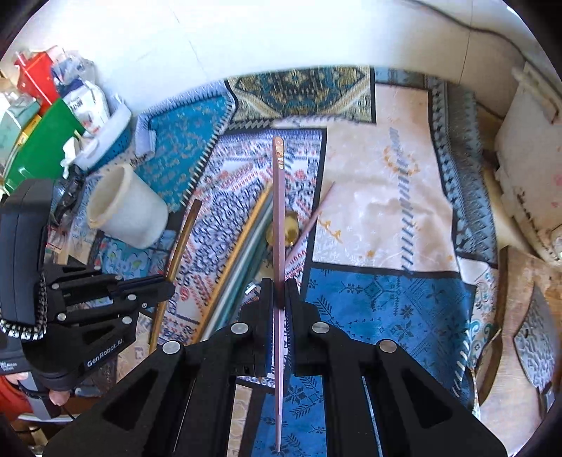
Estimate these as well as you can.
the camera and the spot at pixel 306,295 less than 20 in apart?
yes
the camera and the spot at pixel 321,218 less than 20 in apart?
yes
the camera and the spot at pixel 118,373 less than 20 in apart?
yes
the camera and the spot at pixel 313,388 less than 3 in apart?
no
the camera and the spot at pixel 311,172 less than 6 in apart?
no
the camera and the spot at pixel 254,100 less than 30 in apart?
yes
